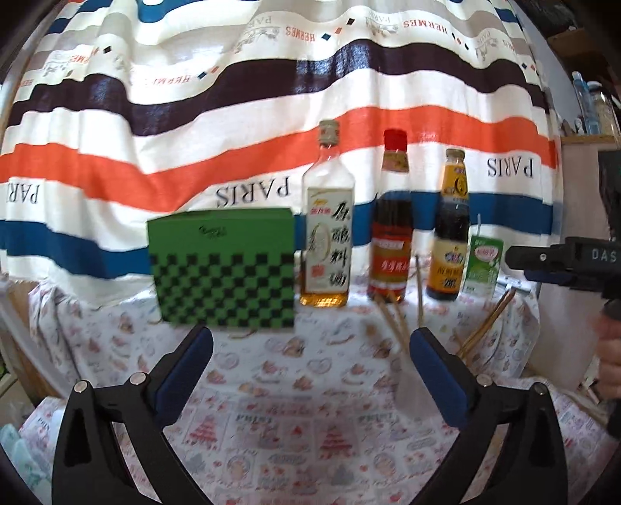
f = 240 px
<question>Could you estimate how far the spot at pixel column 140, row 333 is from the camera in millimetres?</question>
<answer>280mm</answer>
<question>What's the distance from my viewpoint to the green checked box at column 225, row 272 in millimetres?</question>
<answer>247mm</answer>
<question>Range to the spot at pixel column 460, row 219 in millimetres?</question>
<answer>301mm</answer>
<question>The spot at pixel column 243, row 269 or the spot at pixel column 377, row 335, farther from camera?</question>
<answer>The spot at pixel column 377, row 335</answer>
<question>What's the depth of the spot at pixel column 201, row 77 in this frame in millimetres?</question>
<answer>267mm</answer>
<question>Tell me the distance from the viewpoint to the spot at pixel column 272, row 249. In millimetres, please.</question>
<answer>246mm</answer>
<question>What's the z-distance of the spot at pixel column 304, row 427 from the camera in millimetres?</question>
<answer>267mm</answer>
